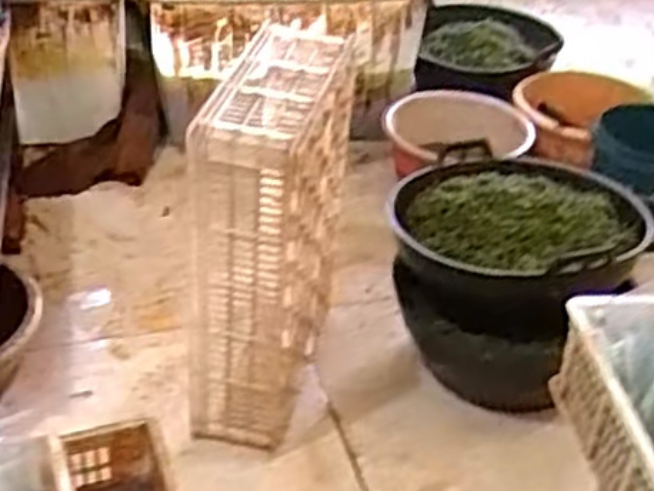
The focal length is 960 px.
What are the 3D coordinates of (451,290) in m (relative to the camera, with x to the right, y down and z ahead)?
(0.238, 0.086, 1.858)

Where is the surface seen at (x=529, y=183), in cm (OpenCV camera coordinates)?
(40.4, -12.5, 195.7)

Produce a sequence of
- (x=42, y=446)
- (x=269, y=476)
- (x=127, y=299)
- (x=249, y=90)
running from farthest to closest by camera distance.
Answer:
1. (x=127, y=299)
2. (x=269, y=476)
3. (x=249, y=90)
4. (x=42, y=446)

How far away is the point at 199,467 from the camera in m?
1.72

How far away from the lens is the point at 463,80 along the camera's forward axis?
2.82m

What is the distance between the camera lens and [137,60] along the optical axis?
2.63 metres

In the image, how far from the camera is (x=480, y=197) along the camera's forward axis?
1.91 m

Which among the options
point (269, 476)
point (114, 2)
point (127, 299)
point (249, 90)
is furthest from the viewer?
point (114, 2)

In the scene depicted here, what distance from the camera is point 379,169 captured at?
2.72 metres

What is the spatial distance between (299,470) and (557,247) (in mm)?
630

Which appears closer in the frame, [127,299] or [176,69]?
[127,299]

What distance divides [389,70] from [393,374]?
1.10 meters

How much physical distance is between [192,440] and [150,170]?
99.9 cm

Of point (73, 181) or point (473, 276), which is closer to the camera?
point (473, 276)

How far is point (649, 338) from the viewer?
1359 mm

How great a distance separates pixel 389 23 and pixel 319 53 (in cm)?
93.0

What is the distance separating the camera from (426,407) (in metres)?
1.90

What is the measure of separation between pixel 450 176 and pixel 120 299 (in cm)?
76.9

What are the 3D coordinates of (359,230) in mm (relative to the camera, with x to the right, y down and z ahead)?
(79, -37, 2379)

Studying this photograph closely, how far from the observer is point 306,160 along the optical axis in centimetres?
142.9

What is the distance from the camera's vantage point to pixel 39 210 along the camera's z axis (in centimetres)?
240.7

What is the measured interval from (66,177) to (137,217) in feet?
0.88
